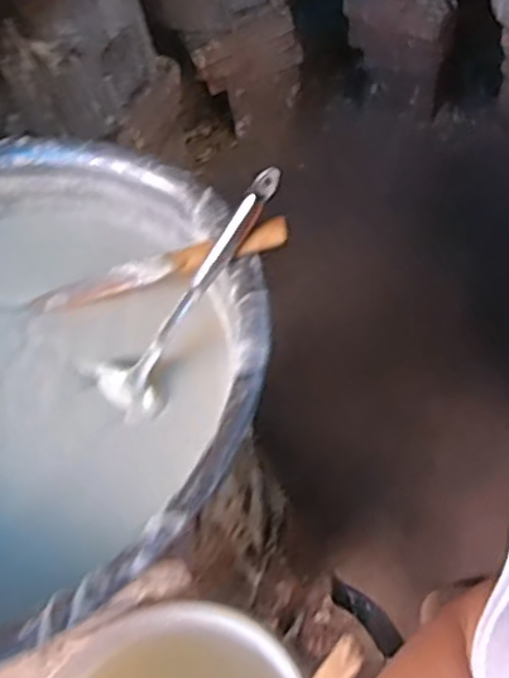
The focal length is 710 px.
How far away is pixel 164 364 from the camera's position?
31.95 inches

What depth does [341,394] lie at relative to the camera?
5.130 ft

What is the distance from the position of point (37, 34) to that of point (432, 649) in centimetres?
111.1

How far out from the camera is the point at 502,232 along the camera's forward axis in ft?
5.401

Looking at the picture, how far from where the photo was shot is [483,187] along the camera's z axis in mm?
1701

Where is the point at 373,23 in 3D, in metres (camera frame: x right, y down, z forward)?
(0.270, -0.734, 1.536)

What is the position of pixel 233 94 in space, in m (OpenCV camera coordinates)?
(-0.055, -0.599, 1.682)

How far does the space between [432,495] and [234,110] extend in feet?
3.336

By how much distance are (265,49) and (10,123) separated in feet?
2.232

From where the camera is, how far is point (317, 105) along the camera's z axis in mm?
1728

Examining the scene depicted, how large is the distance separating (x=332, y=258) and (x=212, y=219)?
0.992 meters

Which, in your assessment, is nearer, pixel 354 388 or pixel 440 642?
pixel 440 642

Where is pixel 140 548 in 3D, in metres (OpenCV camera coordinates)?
(-0.086, 0.161, 0.618)

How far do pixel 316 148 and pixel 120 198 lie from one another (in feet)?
3.207

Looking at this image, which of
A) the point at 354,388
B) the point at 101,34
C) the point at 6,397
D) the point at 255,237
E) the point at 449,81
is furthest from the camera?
the point at 449,81

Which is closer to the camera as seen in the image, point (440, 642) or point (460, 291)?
point (440, 642)

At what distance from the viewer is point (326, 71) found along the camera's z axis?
170.6cm

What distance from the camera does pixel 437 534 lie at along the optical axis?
1339 mm

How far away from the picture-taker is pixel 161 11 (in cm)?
141.9

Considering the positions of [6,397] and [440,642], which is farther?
[6,397]

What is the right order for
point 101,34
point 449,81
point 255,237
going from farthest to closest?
point 449,81 → point 101,34 → point 255,237

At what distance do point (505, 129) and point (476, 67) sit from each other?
0.186 m

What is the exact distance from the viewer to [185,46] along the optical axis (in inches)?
58.69
